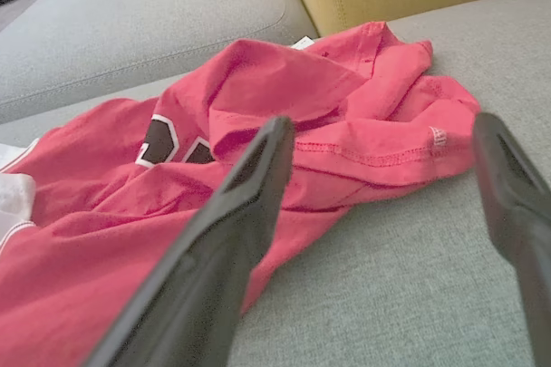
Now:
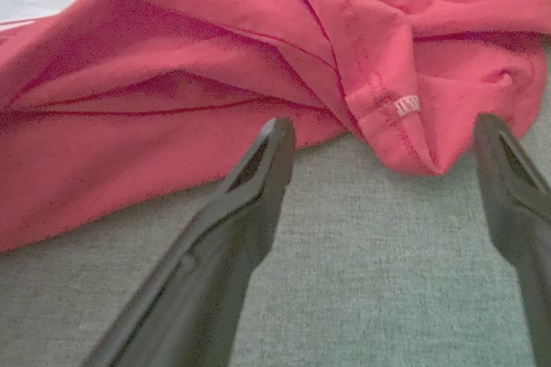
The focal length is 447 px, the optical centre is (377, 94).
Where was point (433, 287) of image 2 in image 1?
[311, 272]
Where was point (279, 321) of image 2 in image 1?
hidden
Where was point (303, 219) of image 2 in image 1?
hidden
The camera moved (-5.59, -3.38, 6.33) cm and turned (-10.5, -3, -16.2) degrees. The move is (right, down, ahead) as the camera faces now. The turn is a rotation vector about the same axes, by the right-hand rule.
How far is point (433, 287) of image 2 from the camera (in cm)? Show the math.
Match in image 1: (311, 272)
Lens distortion: small
Corrected for the turn = (311, 272) rotated by (10.5, 3, 16.2) degrees = (304, 162)
Shift in x = 304 − 433 = -129 px
Pixels from centre = 304 − 377 = -73 px
Depth = (focal length × move right − pixels from centre × move ahead) ÷ shift = (447 × (-5.59) − (-73) × 6.33) ÷ (-129) = (-2498.73 − (-462.09)) ÷ (-129) = -2036.64 ÷ (-129) = 15.8 cm
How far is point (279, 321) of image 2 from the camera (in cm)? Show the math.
Match in image 1: hidden, so can't triangulate
Depth ≈ 14.7 cm
